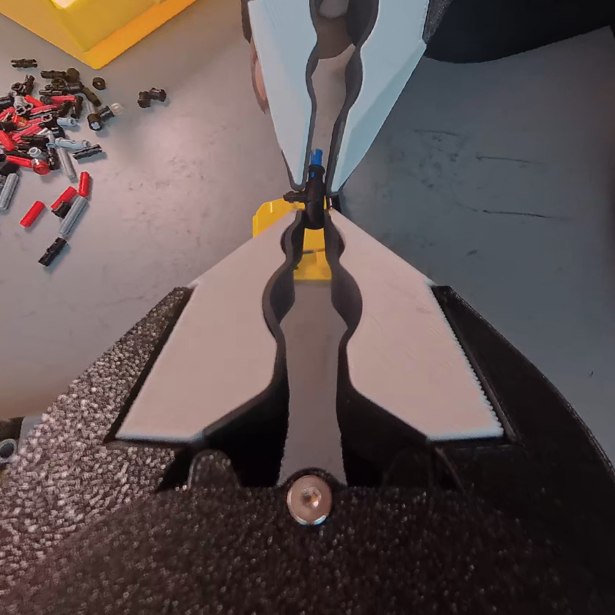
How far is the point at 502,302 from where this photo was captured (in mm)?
185

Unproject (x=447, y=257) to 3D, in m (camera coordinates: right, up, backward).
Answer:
(0.072, 0.027, -0.194)

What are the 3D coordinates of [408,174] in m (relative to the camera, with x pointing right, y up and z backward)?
(0.058, 0.077, -0.211)

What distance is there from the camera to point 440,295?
0.09 m

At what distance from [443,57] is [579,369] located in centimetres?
20.8

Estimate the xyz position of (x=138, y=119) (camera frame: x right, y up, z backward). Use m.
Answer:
(-0.109, 0.122, -0.237)

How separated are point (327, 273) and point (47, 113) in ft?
0.69

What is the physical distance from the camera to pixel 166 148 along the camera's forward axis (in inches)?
9.00

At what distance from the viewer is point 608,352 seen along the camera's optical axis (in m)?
0.17

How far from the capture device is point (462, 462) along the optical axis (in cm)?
6.4

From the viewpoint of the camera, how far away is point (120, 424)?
70mm

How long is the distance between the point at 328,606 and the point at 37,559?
0.04m

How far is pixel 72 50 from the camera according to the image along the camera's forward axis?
24.8cm

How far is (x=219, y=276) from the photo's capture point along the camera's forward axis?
101 mm

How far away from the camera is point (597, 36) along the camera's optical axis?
0.778 feet

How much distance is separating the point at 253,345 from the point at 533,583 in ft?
0.18
